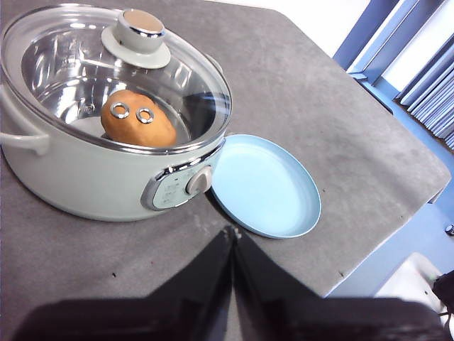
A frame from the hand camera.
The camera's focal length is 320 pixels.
In standard image coordinates, is the x value of the potato less than half the image width?
=> Yes.
If the camera had to face the potato squarely, which way would it rotate, right or left?
=> Left.
